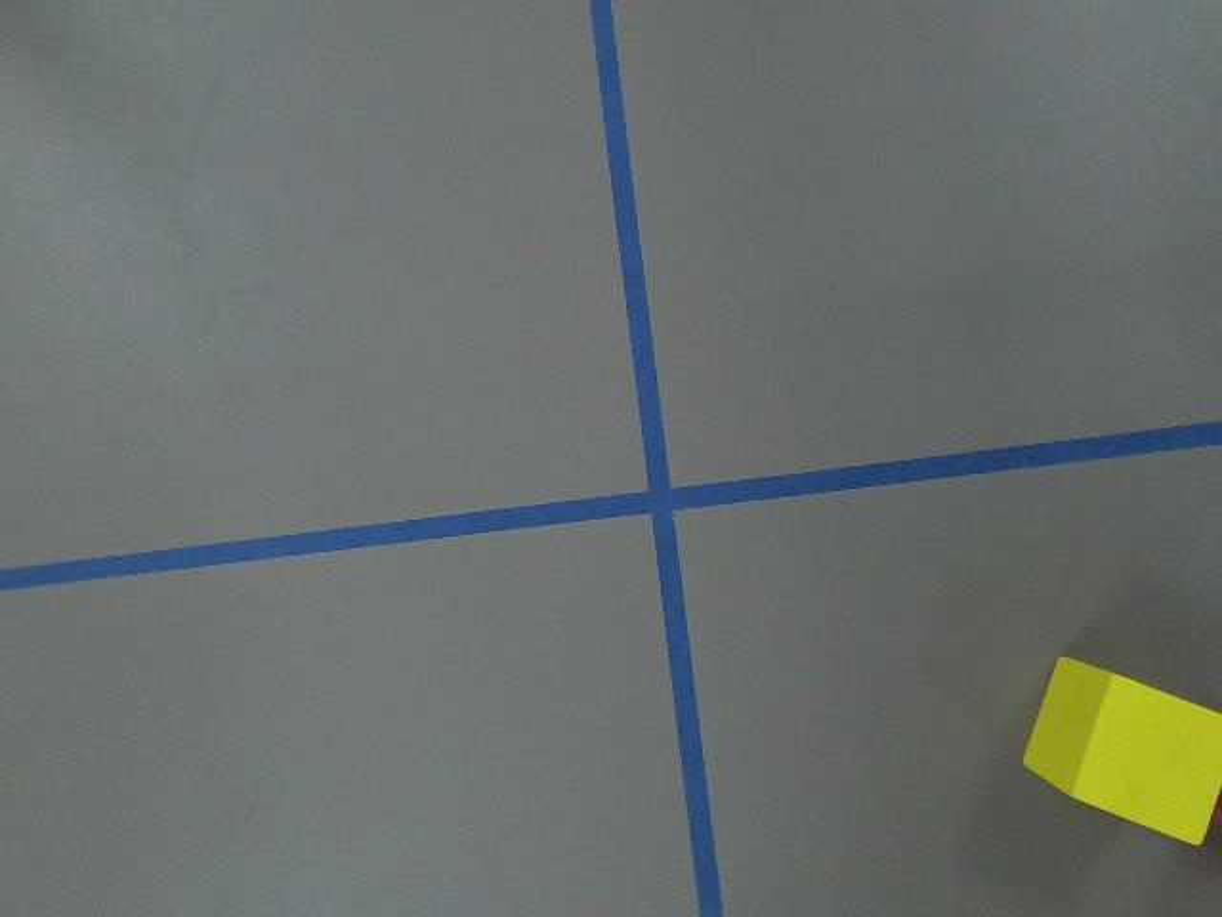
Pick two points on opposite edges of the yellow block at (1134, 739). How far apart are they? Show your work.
True size ≈ 4.9 cm
Edge pixels: (1107, 811), (1154, 688)
Apparent size = √((1154 − 1107)² + (811 − 688)²) = 132 px
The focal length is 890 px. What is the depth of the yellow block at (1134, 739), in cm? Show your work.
Depth = focal length × true size ÷ apparent size = 890 × 4.9 ÷ 132 = 33.0 cm
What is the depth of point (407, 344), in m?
0.416
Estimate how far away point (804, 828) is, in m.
0.386
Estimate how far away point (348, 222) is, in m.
0.423
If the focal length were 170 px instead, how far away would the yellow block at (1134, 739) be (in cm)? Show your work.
Depth = focal length × true size ÷ apparent size = 170 × 4.9 ÷ 132 = 6.3 cm
